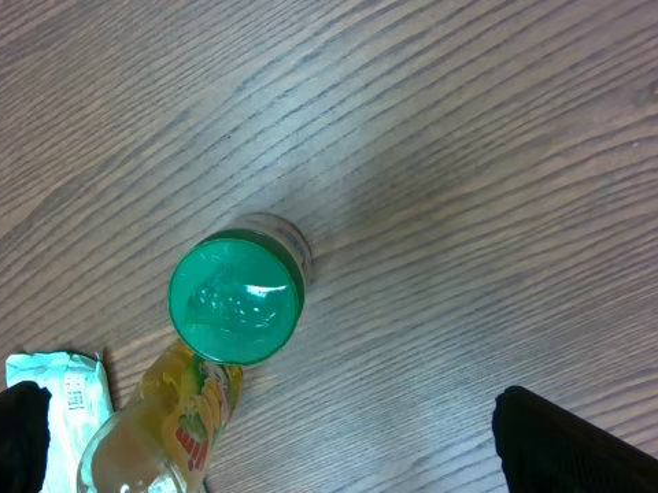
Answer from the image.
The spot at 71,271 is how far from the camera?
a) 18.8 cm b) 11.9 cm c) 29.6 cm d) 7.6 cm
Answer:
c) 29.6 cm
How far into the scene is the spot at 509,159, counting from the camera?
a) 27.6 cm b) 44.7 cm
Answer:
a) 27.6 cm
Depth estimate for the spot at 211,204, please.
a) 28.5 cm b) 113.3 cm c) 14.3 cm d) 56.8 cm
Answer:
a) 28.5 cm
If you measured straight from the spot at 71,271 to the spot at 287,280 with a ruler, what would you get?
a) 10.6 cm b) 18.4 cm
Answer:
b) 18.4 cm
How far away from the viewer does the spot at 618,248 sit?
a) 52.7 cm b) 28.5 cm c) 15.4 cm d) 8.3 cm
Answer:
b) 28.5 cm
